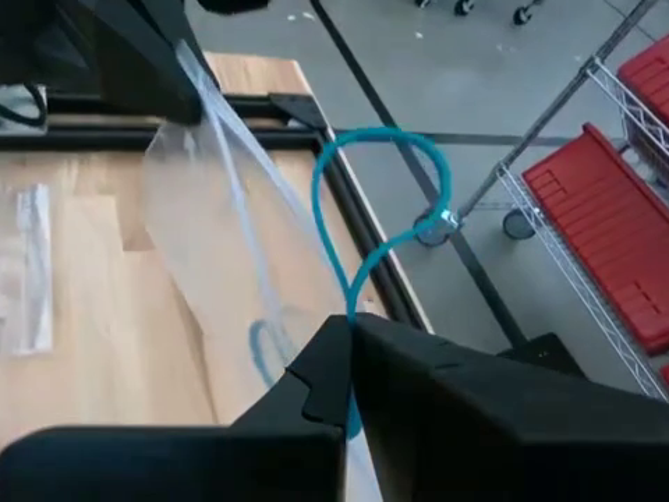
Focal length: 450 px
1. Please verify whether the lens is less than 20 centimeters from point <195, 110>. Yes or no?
yes
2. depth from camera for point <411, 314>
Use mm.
431 millimeters
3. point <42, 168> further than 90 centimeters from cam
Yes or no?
no
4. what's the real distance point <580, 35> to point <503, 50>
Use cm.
106.6 centimeters
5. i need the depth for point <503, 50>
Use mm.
2926 millimeters
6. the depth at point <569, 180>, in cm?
121.5 centimeters
